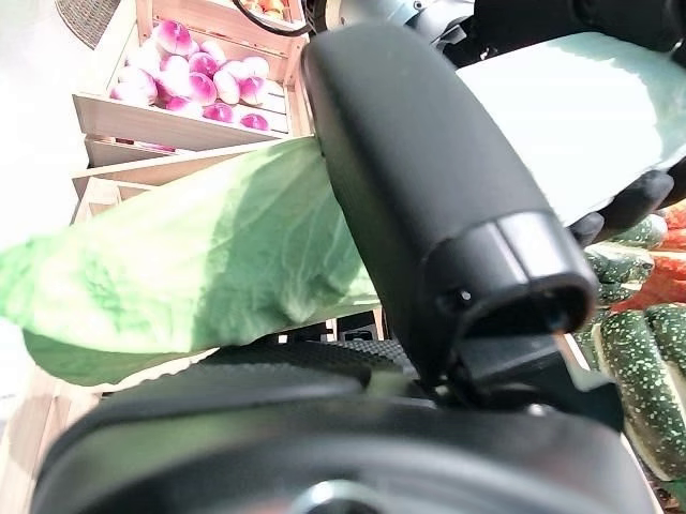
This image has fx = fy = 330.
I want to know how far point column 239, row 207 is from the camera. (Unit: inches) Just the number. 3.9
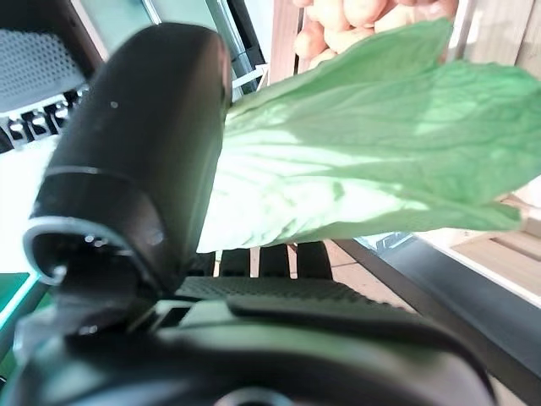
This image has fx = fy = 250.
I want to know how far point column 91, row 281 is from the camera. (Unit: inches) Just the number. 2.0
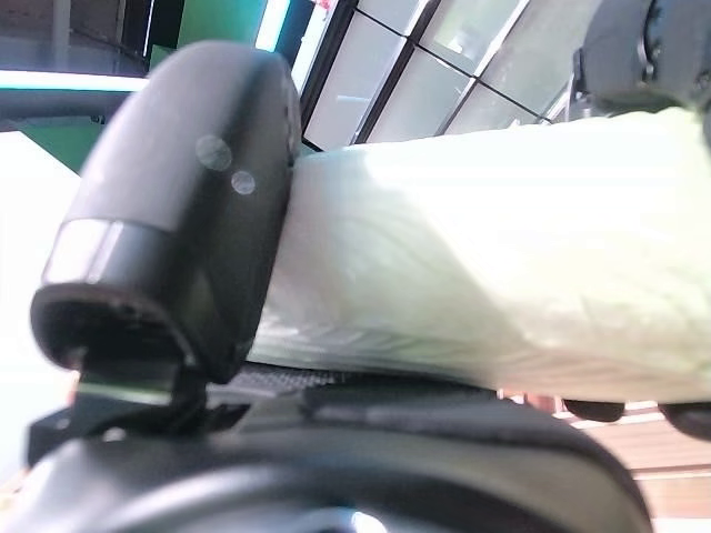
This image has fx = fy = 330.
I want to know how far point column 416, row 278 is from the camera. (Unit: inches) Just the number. 3.0
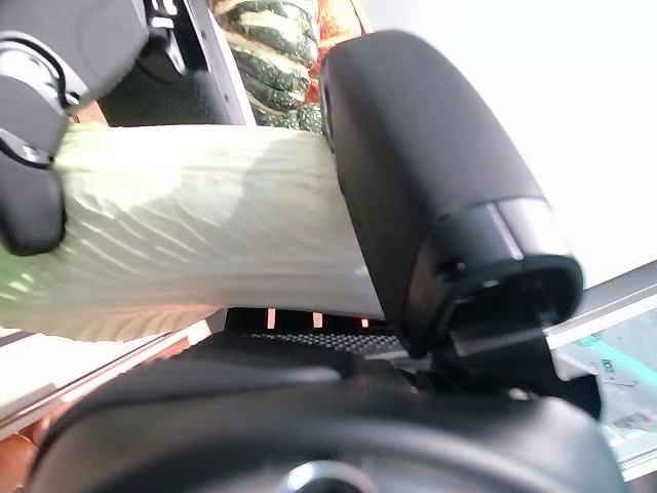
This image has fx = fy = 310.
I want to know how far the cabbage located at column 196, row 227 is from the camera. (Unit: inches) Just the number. 3.9
